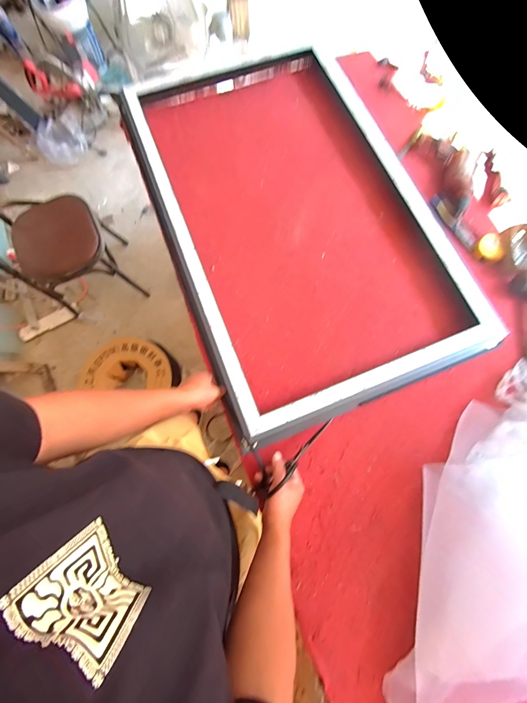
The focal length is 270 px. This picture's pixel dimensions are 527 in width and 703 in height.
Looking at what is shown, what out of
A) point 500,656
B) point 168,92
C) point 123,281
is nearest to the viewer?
point 500,656

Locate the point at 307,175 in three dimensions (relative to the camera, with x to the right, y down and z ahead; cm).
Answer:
(13.8, -55.0, 85.6)

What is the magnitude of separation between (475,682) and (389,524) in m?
0.271

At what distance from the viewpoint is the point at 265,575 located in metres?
0.465

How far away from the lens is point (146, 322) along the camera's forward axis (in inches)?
63.55

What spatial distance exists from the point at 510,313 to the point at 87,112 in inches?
95.73

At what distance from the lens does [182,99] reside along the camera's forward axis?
0.889 meters

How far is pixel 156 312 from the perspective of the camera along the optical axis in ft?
5.297

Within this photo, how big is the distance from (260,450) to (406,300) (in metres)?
0.559

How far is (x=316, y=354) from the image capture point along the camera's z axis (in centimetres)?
72.1

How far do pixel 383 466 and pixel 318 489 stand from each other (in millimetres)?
163

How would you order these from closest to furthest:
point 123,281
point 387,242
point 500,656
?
point 500,656 < point 387,242 < point 123,281

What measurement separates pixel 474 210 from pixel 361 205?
1.140 ft

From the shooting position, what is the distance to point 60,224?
1312 mm

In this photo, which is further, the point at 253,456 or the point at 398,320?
the point at 398,320

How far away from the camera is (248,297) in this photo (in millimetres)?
755

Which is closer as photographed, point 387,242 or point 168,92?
point 387,242

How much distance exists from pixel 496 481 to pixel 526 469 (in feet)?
0.209

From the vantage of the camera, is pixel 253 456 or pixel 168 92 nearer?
pixel 253 456

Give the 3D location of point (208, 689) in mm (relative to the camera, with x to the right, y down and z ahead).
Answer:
(-43, 263, 214)

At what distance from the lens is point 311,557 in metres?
0.608

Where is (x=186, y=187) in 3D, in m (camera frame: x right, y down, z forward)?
(-0.231, -0.492, 0.825)

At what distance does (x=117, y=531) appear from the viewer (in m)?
0.261
